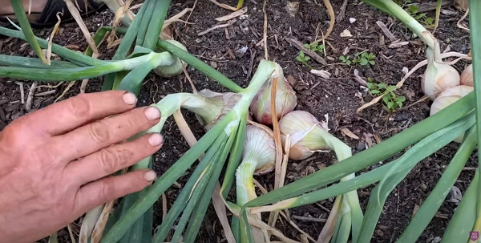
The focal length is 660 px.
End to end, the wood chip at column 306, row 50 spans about 4 centimeters.
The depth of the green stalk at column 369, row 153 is 41 centimeters.
